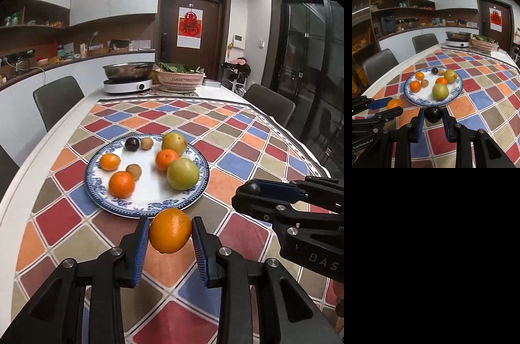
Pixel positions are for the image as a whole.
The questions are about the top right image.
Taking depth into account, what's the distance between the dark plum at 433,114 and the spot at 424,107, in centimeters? About 11.9 cm.
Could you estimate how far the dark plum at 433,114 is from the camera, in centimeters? About 10.5 cm.
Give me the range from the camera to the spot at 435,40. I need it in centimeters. About 93.8 cm.
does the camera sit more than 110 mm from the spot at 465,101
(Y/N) Y.
